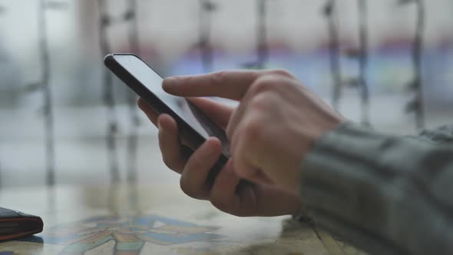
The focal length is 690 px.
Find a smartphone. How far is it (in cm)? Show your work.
Position in the image: (168, 104)
Opposite edges: (110, 54), (228, 158)
Size in the image = √((228 - 110)² + (158 - 54)²) = 157 px
Real size ≈ 13.0 cm
Depth = focal length · real size / size in the image = 690 · 13.0 / 157 = 57.1 cm
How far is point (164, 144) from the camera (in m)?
0.592
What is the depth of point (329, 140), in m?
0.423
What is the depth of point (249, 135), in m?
0.455
